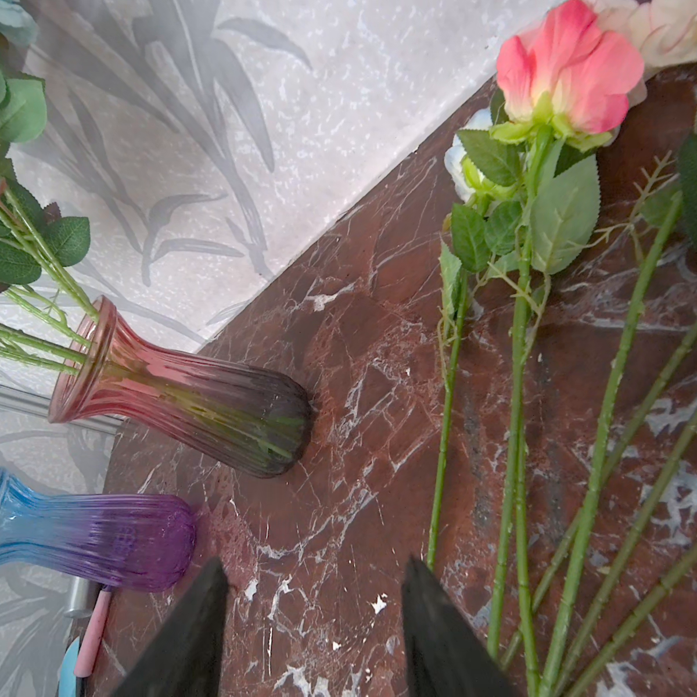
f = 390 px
Could you work out how far sideways the hand must move to line up with the red vase located at (235, 410)?
[a] left by 7.0 centimetres
[b] right by 7.0 centimetres
a
Relative to where the hand is now, is the purple vase located at (107, 538) left or right?
[a] right
[b] left
b
From the tips of the fingers, how far forward along the approach axis is the purple vase located at (107, 538)?
[a] 24.4 centimetres
[b] 13.0 centimetres
a
What's the distance from my viewpoint to the red vase located at (235, 410)?
[a] 35.8 centimetres
[b] 53.1 centimetres
[c] 24.1 centimetres
a
